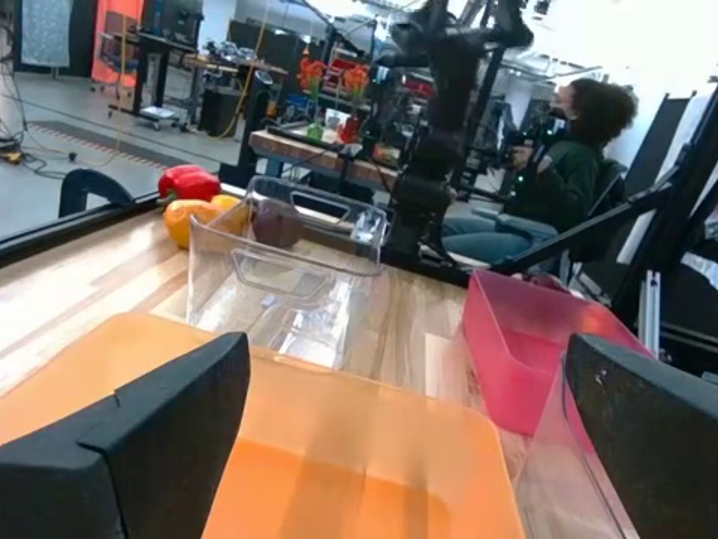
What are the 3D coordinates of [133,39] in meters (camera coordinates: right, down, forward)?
(-2.304, -2.352, 4.988)

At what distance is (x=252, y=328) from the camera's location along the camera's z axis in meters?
0.420

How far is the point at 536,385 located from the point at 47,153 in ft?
14.130

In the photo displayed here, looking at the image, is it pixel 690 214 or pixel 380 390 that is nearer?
pixel 380 390

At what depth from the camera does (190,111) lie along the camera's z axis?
5.443 m

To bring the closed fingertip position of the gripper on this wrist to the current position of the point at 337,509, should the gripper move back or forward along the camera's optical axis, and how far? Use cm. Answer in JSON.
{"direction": "forward", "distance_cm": 19.0}

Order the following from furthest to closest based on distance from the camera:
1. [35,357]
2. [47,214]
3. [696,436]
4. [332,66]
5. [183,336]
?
[47,214]
[332,66]
[35,357]
[183,336]
[696,436]

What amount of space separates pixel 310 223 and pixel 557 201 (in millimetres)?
1332

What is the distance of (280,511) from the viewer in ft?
0.943

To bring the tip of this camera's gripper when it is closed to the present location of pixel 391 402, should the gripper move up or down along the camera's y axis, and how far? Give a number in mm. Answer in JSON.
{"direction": "down", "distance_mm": 68}

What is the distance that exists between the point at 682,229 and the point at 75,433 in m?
0.820

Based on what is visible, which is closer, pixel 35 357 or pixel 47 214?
pixel 35 357

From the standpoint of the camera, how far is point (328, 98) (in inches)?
88.18

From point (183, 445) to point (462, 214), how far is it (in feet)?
6.175

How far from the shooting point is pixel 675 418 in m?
0.074

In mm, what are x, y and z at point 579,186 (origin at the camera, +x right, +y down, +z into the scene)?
(790, -298, 1714)

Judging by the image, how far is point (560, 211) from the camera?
1.797m

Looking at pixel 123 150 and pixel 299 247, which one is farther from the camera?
pixel 123 150

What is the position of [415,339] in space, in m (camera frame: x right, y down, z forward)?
(0.063, 0.079, 0.547)

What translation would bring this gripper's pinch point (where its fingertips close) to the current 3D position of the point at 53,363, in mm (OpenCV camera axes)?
(-169, 28, 140)

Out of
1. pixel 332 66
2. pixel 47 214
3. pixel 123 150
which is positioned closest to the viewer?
pixel 332 66

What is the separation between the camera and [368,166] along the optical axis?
1777mm

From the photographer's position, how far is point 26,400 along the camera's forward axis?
23.4 cm

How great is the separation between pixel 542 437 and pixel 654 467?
1.240 feet

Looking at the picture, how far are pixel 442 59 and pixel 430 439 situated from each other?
48.7 centimetres

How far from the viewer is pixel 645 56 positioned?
3832 millimetres

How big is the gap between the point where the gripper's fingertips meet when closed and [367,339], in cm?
41.1
